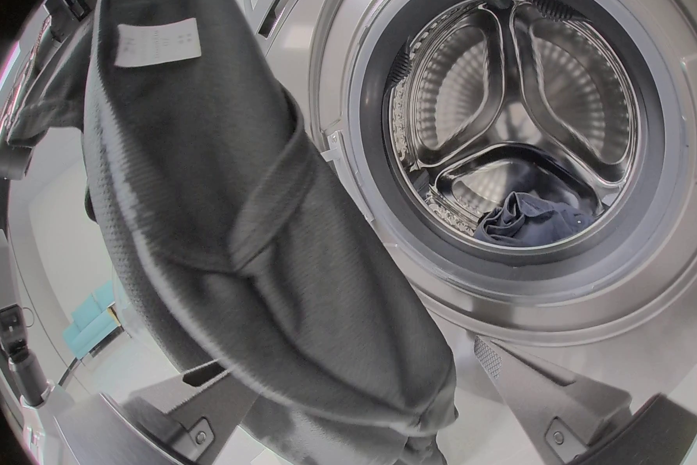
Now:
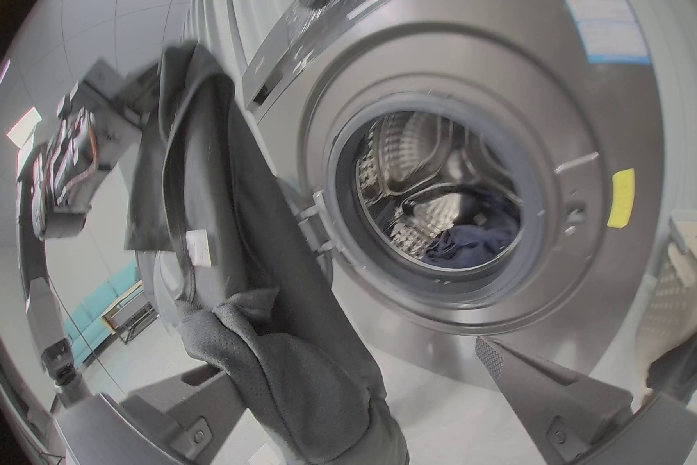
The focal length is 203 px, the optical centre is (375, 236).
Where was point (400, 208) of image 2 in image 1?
[433, 186]
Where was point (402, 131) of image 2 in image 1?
[439, 87]
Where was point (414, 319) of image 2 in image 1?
[468, 322]
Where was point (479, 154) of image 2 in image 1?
[540, 104]
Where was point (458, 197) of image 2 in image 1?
[510, 165]
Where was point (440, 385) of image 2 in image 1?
[483, 410]
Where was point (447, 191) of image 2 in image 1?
[499, 156]
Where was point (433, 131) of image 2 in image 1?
[478, 87]
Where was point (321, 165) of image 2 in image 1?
[341, 88]
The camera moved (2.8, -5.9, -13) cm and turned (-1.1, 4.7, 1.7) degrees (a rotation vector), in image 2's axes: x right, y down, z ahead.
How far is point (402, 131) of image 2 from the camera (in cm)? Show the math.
Same point in image 1: (439, 87)
Lens distortion: too large to triangulate
Depth by eye ≈ 51.8 cm
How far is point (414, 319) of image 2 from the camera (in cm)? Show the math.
Same point in image 1: (468, 322)
Lens distortion: too large to triangulate
Depth by eye ≈ 39.2 cm
